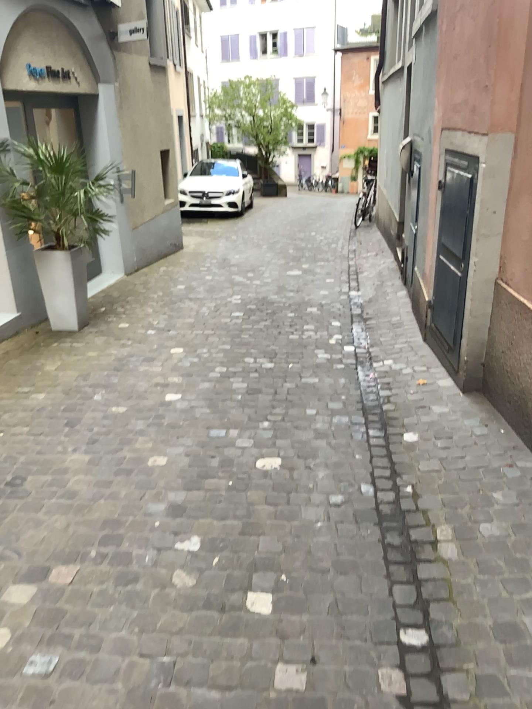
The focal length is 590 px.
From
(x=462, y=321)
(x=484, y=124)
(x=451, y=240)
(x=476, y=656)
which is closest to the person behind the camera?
(x=476, y=656)

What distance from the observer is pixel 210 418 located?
11.2ft

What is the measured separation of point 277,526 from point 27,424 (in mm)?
1680

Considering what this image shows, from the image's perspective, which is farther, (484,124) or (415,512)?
(484,124)

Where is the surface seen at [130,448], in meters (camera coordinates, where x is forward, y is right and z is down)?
(3.06, -0.69, 0.53)

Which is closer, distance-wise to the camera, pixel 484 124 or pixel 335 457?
pixel 335 457

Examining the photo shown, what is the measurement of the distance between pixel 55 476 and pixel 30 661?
1095mm

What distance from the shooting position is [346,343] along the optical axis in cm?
457

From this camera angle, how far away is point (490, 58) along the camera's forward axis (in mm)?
3105

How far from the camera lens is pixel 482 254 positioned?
3.25 metres

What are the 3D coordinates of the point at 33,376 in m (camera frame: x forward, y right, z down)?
(4.00, -1.57, 0.20)

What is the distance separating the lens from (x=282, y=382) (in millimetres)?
3910

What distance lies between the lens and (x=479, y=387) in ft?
11.5

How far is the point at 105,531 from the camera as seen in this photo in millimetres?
2393

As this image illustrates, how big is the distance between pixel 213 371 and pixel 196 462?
123cm

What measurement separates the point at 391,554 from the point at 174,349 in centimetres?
265

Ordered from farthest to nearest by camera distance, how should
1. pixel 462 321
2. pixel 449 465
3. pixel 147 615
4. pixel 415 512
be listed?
pixel 462 321
pixel 449 465
pixel 415 512
pixel 147 615

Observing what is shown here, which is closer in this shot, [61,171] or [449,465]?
[449,465]

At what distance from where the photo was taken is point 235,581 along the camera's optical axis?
2.12 m

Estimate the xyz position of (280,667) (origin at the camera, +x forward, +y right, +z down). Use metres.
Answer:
(1.77, 0.04, 0.96)

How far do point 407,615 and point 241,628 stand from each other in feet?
1.81

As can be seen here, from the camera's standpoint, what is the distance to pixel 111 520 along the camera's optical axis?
2.46 metres

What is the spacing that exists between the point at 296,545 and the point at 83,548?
829 millimetres
